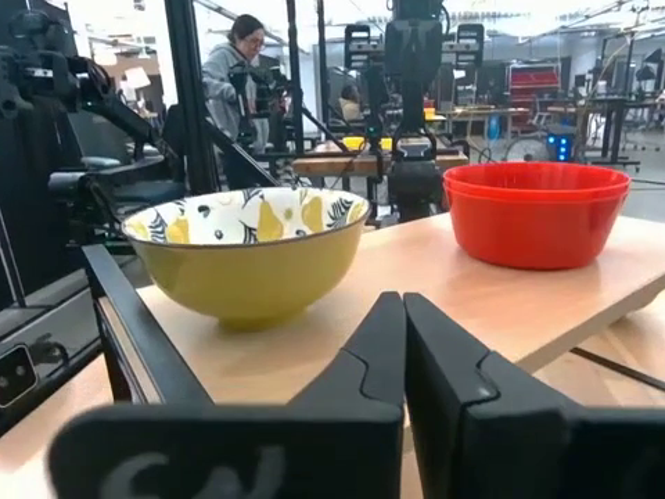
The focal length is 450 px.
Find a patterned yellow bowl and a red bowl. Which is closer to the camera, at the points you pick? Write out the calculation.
Patterned yellow bowl: pixel (244, 251), depth ≈ 17.1 cm
Red bowl: pixel (518, 234), depth ≈ 27.2 cm
Compare the depths: 17.1 < 27.2
Closer to the camera: patterned yellow bowl
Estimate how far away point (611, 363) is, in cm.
43.1
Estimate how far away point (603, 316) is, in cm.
22.6
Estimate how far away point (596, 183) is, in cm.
31.4
